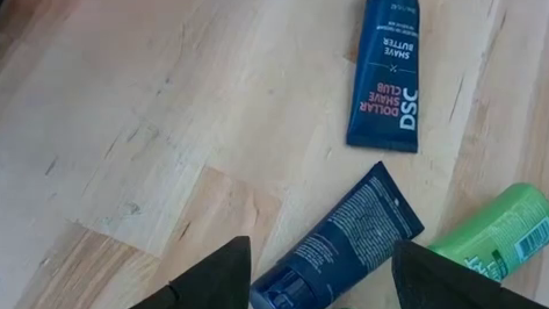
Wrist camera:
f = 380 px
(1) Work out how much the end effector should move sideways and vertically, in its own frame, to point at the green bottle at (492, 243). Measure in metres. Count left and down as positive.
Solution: [-0.094, 0.036]
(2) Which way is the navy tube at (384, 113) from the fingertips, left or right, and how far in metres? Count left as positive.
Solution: -0.043
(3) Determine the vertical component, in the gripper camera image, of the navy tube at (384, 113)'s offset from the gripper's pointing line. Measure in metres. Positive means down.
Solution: -0.023
